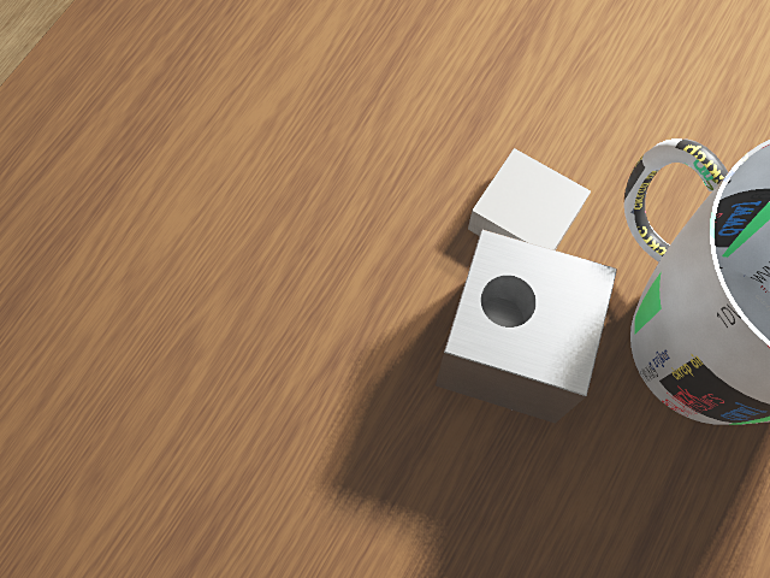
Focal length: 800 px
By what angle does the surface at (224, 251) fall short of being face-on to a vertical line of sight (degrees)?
0
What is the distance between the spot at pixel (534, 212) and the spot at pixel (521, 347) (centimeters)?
9.5
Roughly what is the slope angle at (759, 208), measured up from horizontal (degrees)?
87
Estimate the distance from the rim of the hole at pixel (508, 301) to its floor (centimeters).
3.2
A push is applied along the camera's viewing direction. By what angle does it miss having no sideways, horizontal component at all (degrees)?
19
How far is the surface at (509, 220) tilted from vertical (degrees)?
90
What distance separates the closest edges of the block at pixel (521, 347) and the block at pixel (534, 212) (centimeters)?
1.6
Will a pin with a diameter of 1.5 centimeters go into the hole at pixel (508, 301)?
Yes.
